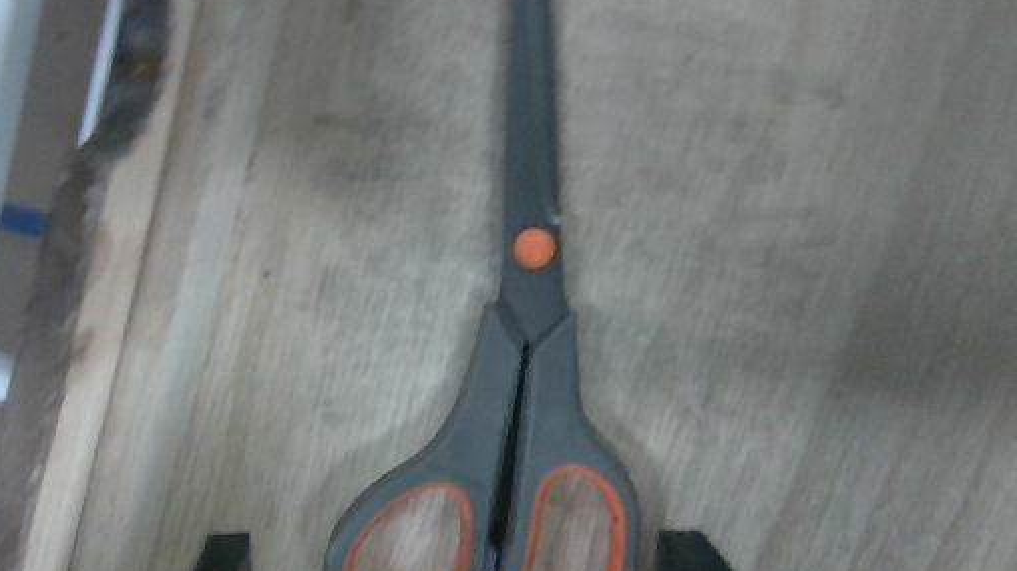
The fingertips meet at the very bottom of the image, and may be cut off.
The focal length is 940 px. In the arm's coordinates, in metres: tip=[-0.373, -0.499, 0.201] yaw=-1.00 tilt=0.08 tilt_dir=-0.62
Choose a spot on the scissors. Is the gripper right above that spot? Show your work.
Scissors: at (519, 505)
Going straight down, the gripper lands at: (419, 429)
Gap right in the image ≈ 0.023 m
Gap up in the image ≈ -0.016 m
Image right, in the arm's axes = (cos(yaw), sin(yaw)) = (cos(-1.00), sin(-1.00)) = (0.540, -0.841)
Image up, in the arm's axes = (-sin(yaw), cos(yaw)) = (0.841, 0.540)
Move = gap right × image right + gap up × image up = 0.023 × (0.540, -0.841) + (-0.016) × (0.841, 0.540) = (-0.001, -0.028) m
New position = tip + move = (-0.373, -0.499) + (-0.001, -0.028) = (-0.374, -0.527) m
Distance to move = √((-0.001)² + (-0.028)²) = 0.028 m
Lined up (within 0.02 m)? 0.028 ≥ 0.02, so no
